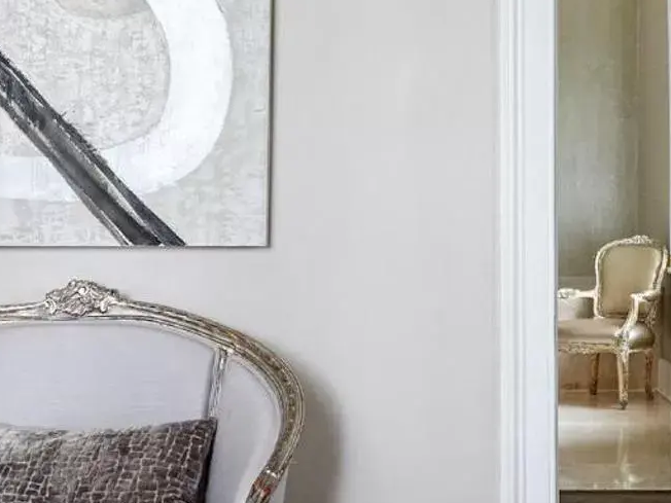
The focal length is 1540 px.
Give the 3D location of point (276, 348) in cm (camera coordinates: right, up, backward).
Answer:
(-13, -22, -348)

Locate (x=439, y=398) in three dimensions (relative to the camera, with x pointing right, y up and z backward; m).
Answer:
(0.23, -0.33, -3.45)

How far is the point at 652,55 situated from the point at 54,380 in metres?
7.01

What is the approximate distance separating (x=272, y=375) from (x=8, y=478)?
55 centimetres

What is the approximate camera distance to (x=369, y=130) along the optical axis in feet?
11.4

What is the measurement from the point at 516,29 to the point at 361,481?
1062mm

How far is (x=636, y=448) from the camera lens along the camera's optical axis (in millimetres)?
7480

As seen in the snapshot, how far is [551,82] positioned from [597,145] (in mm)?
6749

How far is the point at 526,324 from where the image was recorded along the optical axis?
3.39 m

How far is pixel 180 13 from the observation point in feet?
11.4

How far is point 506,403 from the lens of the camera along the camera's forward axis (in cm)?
340

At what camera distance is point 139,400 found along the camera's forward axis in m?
3.29

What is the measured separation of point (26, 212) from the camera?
350cm

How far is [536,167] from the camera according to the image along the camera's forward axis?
3.38 meters

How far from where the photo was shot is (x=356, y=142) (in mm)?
3467

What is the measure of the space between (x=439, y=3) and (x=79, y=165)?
86 cm

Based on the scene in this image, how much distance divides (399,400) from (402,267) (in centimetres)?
30

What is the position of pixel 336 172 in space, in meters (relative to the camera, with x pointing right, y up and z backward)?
(0.00, 0.17, -3.47)
